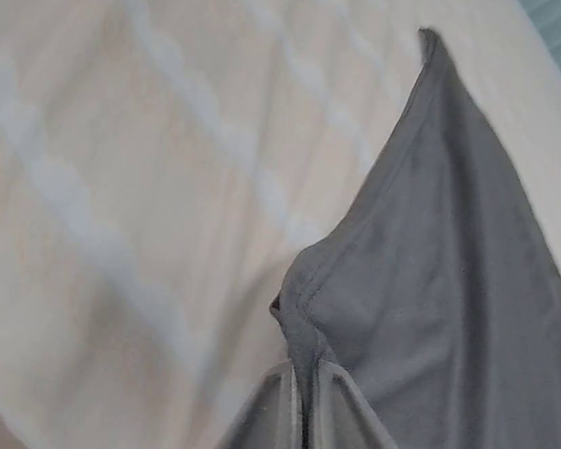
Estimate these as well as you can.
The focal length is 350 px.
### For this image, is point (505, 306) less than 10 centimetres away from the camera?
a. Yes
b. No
b

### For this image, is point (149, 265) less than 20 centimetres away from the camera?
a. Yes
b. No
a

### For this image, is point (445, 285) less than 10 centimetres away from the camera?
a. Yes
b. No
b

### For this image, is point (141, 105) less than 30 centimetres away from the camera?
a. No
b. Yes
b

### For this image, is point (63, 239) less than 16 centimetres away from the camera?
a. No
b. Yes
b

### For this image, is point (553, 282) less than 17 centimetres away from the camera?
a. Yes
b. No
b

